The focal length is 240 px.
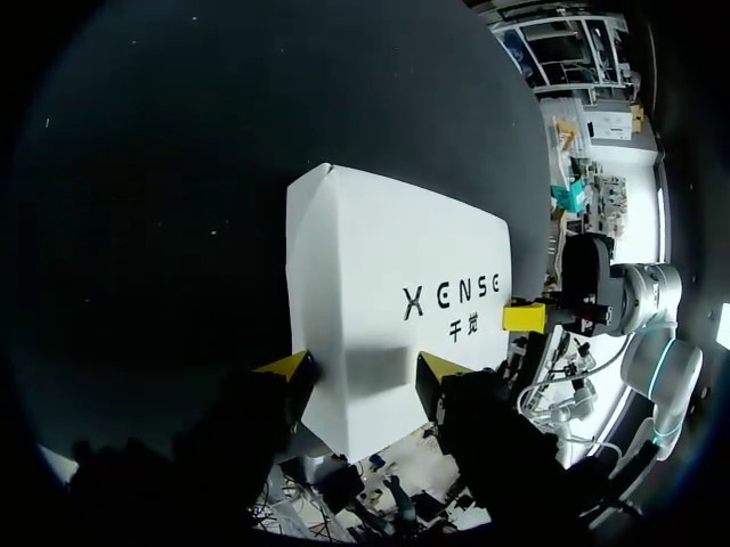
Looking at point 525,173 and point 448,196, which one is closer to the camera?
point 448,196

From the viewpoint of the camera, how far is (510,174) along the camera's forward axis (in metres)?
0.298

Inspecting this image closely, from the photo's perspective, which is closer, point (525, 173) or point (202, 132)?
point (202, 132)

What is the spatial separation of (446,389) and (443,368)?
0.015 metres

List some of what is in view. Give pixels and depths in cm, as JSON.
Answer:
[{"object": "box", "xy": [389, 261], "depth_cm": 10.1}]

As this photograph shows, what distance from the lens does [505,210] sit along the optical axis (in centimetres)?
29.3

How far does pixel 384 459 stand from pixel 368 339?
2.190m

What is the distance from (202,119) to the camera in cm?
8.5

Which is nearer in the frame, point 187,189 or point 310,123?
point 187,189

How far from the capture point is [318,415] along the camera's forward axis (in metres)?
0.106

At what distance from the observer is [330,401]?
97 millimetres

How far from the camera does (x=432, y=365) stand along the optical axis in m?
0.089

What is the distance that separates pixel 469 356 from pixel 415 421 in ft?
0.232

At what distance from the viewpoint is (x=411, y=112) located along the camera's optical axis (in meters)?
0.166

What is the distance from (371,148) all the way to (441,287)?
0.336 feet

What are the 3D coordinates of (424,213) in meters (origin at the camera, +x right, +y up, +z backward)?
(0.029, 0.027, -0.116)

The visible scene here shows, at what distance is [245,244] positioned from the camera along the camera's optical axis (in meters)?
0.114

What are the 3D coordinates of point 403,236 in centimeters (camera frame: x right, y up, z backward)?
(1.6, 1.4, -10.6)
